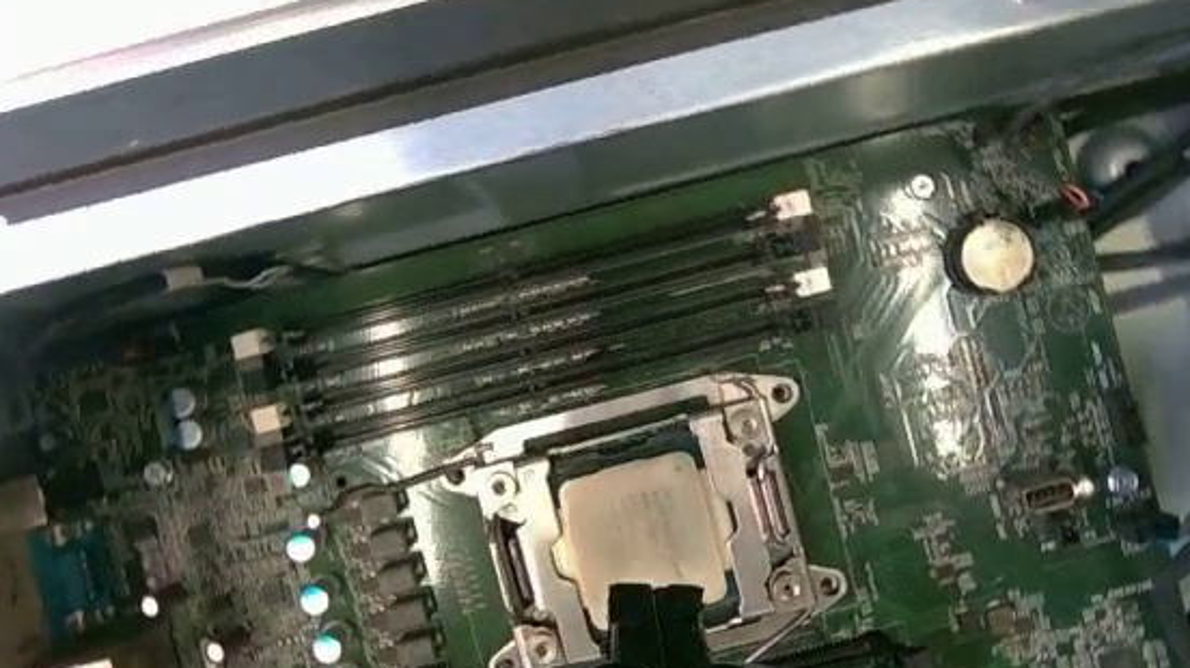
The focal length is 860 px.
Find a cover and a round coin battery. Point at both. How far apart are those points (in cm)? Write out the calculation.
Cover: at (524, 550), depth ≈ 23.3 cm
Round coin battery: at (992, 251), depth ≈ 23.3 cm
Gap in the image plane ≈ 15.2 cm
Depth gap = 23.3 − 23.3 = 0.0 cm
Total distance = √(gap in the image plane² + depth gap²) = √(15.2² + 0.0²) = 15.2 cm
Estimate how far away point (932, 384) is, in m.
0.239
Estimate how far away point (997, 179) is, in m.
0.239
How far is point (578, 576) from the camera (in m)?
0.232
